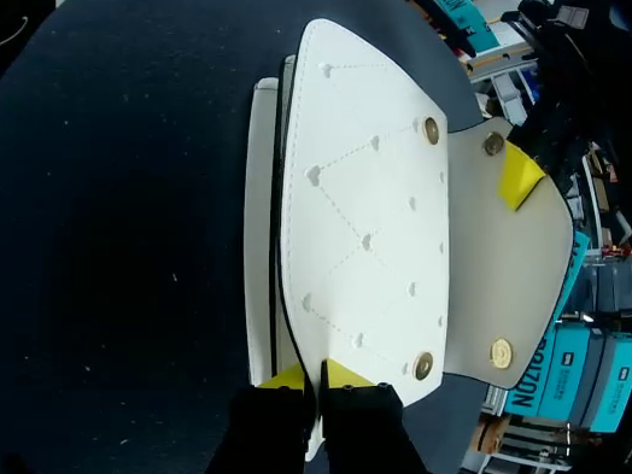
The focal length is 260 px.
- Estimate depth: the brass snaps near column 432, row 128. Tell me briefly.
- Somewhere near 15 cm.
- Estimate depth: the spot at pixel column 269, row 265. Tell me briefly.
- Somewhere near 12 cm.
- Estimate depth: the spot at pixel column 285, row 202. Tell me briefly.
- Somewhere near 9 cm.
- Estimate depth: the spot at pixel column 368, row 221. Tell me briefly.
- Somewhere near 12 cm.
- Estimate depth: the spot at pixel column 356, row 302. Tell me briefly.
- Somewhere near 11 cm.
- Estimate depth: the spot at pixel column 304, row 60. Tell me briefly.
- Somewhere near 9 cm.
